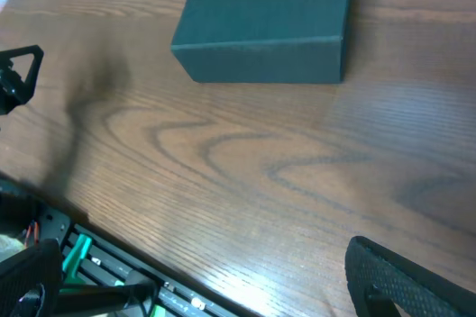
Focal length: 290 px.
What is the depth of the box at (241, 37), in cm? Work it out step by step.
Actual span ≈ 19.9 cm
Edges: (174, 37), (343, 38)
Apparent span = √((343 − 174)² + (38 − 37)²) = 169 px
Distance from the camera = focal length × actual span ÷ apparent span = 290 × 19.9 ÷ 169 = 34.1 cm
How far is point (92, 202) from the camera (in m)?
0.457
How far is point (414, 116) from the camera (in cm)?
31.3
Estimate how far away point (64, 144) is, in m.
0.529
